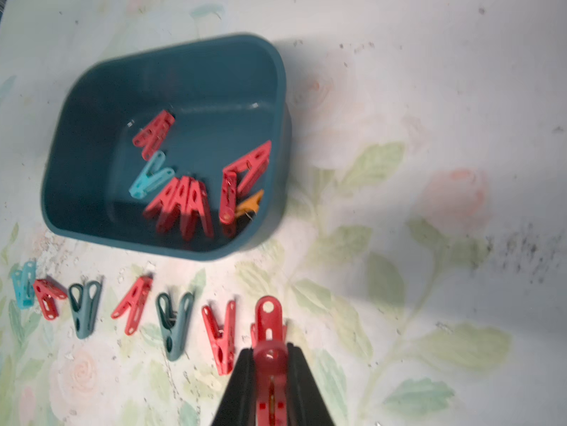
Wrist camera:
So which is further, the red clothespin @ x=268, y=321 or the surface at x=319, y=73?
My answer is the surface at x=319, y=73.
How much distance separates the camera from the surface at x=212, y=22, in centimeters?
Its depth is about 29.4 centimeters.
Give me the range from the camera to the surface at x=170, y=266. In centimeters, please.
It's roughly 24.1 centimeters from the lens.
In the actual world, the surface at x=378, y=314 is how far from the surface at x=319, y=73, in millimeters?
approx 206 millimeters
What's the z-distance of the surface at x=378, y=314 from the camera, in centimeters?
I'd estimate 18.2 centimeters.
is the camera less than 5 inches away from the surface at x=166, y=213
No
